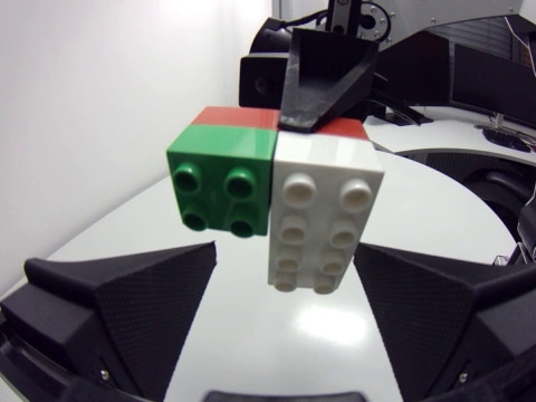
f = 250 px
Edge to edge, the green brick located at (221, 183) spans 3 cm.
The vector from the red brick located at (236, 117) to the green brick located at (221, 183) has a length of 3 cm.
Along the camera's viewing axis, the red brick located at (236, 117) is 9 cm out.
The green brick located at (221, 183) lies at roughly 7 cm from the camera.
